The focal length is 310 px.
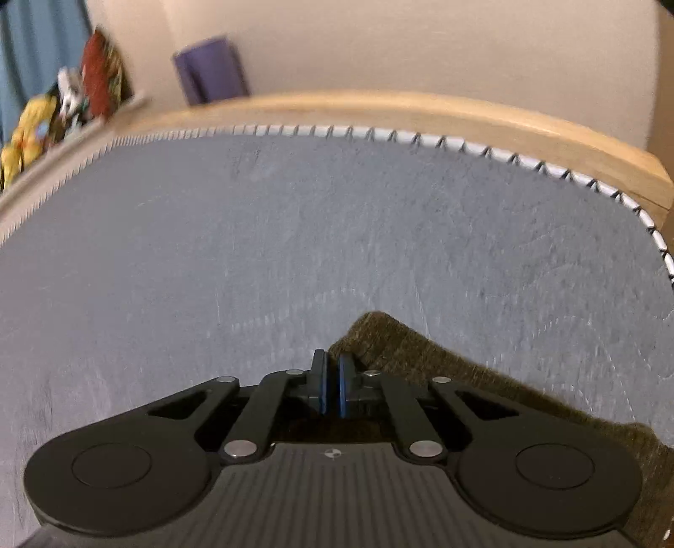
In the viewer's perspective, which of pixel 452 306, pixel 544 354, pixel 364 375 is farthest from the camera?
pixel 452 306

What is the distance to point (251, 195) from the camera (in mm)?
312

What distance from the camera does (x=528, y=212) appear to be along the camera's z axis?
212mm

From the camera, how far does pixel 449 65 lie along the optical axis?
0.588m

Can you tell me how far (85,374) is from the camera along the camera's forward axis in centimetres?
18.5

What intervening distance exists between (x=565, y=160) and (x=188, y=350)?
1.273 feet

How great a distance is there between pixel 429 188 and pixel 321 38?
759 mm

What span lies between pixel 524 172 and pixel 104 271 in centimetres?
45.6

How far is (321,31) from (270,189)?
0.710 meters

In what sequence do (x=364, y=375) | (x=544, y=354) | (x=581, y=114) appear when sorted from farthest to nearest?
(x=581, y=114) → (x=544, y=354) → (x=364, y=375)

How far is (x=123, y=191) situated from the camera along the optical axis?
47.4 centimetres

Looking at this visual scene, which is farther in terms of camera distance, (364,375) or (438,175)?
(438,175)

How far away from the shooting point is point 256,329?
7.35 inches

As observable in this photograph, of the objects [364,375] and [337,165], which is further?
[337,165]

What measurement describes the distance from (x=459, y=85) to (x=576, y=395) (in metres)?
0.753

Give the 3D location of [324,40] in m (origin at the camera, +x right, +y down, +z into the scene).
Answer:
(-0.032, -0.684, 0.692)

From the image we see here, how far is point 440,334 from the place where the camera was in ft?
0.524

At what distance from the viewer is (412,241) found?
0.703ft

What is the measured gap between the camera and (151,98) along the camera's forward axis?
963 mm

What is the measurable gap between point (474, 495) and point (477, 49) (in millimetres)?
805

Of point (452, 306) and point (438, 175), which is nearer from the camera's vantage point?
point (452, 306)

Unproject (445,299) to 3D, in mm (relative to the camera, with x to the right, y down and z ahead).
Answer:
(63, 9, 175)

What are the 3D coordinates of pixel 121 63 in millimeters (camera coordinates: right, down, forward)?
(-829, -851, 769)
